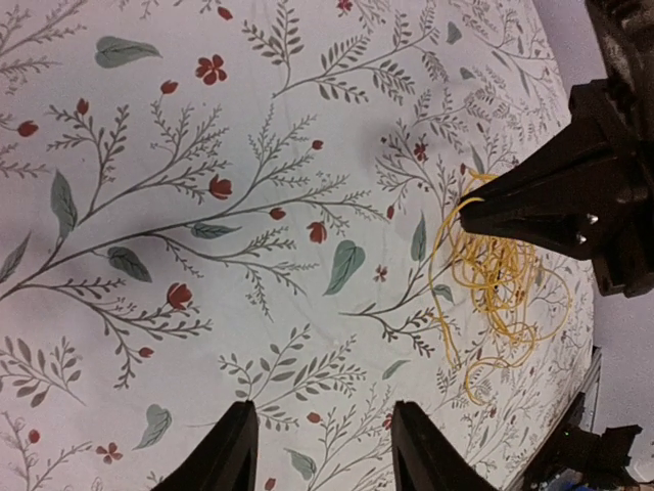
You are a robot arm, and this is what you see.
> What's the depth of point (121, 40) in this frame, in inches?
5.0 in.
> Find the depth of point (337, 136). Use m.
0.190 m.
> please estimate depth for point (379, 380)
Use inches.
8.1 in.
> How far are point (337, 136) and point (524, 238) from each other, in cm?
11.6 cm.
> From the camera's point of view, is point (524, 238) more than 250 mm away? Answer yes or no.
No.
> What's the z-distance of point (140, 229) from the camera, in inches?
5.4 in.
